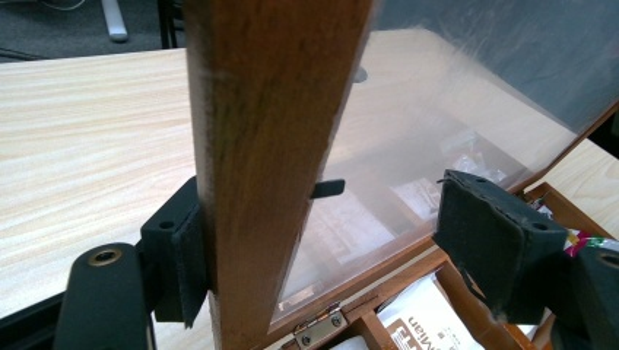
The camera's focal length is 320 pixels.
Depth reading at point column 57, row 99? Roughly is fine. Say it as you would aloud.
Twenty-six centimetres.
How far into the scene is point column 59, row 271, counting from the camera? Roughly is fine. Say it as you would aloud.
Seventeen centimetres.
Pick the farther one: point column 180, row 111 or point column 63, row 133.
Point column 180, row 111.
